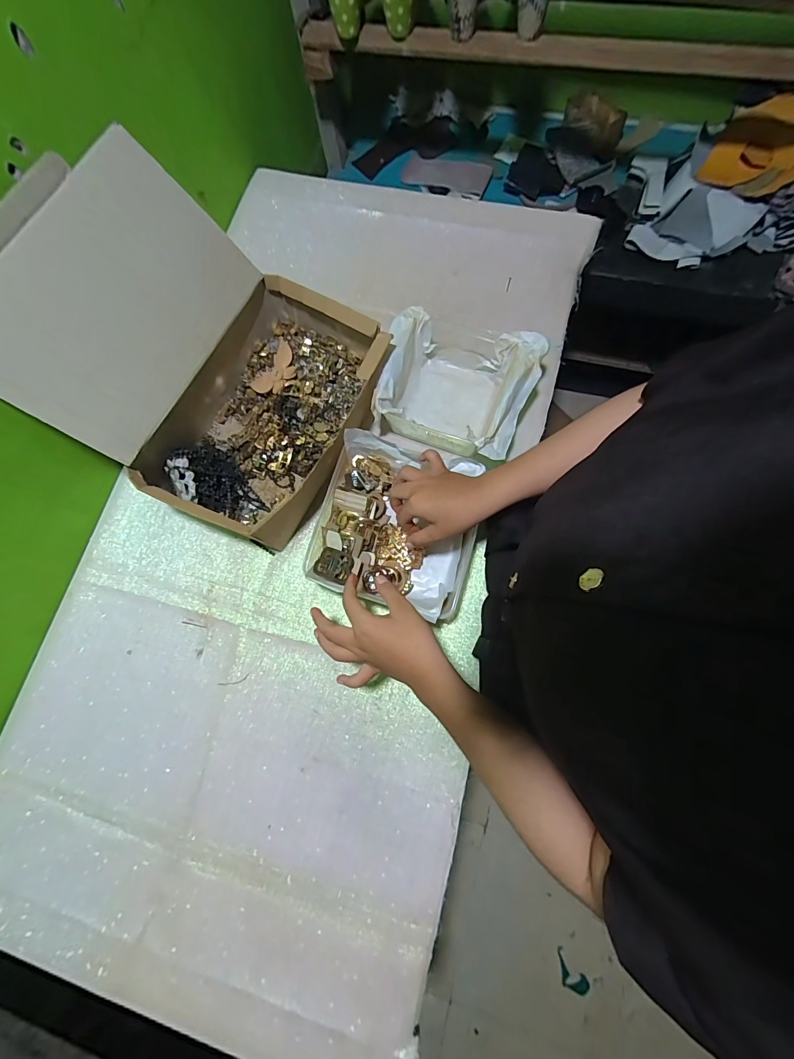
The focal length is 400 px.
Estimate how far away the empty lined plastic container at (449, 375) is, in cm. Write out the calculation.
Edge pixels: (389, 332), (543, 371)
Actual size ~ 22.3 cm
Size in the image = sqrt((543 - 389)**2 + (371 - 332)**2) = 159 px
Depth = focal length * actual size / size in the image = 400 * 22.3 / 159 = 56.1 cm
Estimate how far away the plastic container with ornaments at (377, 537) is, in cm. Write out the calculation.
Edge pixels: (385, 440), (335, 593)
Actual size ~ 21.0 cm
Size in the image = sqrt((385 - 335)**2 + (593 - 440)**2) = 161 px
Depth = focal length * actual size / size in the image = 400 * 21.0 / 161 = 52.2 cm
